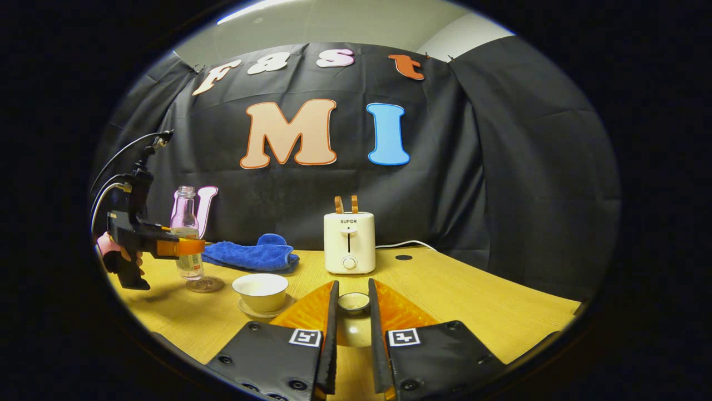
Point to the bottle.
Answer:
(186, 234)

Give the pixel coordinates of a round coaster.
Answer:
[205,285]

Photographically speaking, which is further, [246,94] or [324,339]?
[246,94]

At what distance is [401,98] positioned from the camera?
645mm

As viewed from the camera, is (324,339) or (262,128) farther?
(262,128)

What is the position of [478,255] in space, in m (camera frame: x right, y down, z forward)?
(0.547, 0.256, 0.637)

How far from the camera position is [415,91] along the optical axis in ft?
2.137

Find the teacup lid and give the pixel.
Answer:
[354,302]

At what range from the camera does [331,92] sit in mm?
601

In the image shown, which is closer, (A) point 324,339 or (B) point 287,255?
(A) point 324,339

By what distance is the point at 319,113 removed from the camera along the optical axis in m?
0.595

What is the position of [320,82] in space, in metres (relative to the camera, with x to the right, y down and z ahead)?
(-0.156, -0.602, 0.595)

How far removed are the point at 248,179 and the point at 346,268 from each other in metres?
0.539

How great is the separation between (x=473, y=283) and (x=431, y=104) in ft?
2.665

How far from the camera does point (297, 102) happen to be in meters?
0.583

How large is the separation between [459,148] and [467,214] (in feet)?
1.079

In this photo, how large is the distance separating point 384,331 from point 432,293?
28.5 centimetres

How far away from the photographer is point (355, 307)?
0.113 metres

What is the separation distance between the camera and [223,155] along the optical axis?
1.911 feet

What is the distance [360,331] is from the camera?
9.4cm
